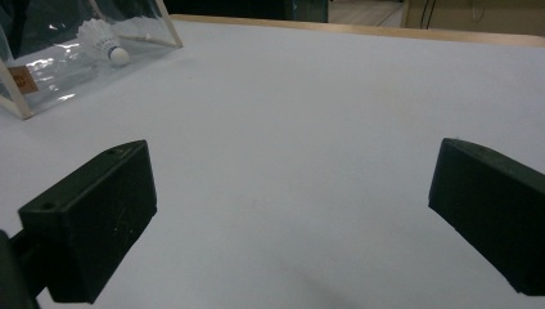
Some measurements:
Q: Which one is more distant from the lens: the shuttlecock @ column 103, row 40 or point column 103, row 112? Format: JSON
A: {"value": "shuttlecock @ column 103, row 40"}
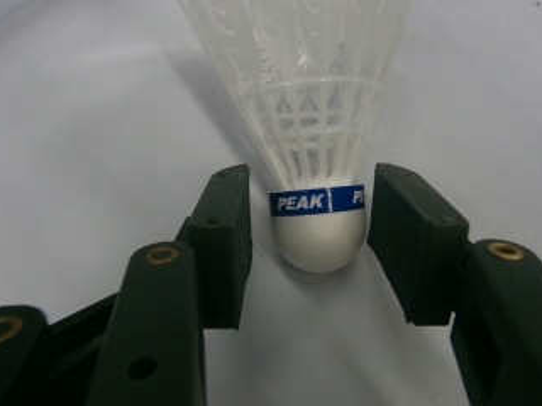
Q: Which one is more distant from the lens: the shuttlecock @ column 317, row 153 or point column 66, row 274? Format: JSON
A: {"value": "point column 66, row 274"}
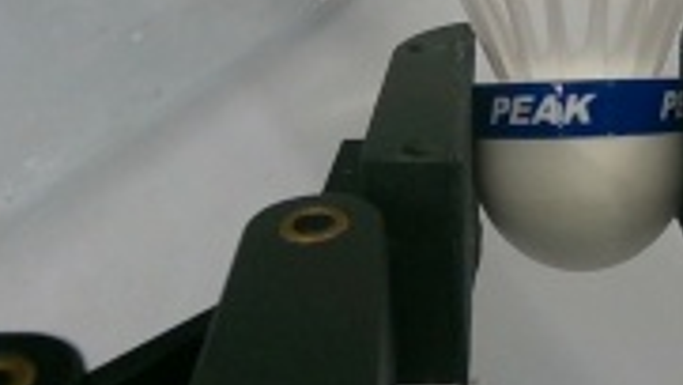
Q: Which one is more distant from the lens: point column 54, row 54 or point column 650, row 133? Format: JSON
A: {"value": "point column 54, row 54"}
